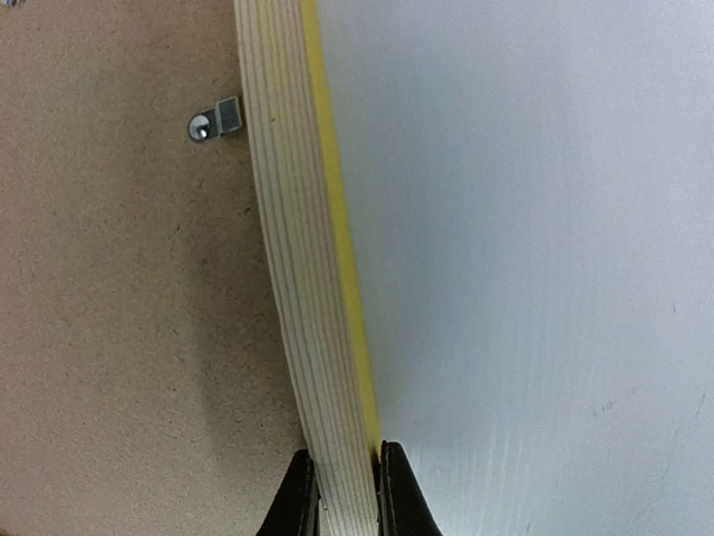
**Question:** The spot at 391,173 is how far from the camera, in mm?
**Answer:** It's roughly 87 millimeters from the lens.

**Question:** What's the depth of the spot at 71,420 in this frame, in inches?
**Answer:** Around 3.7 inches.

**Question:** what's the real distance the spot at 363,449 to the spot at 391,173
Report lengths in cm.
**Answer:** It comes to 6.5 centimeters.

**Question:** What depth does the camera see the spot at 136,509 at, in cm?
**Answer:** It's about 10.0 centimeters away.

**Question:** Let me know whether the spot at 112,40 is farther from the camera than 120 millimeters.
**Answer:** no

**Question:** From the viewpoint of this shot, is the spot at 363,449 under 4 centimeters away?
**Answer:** no

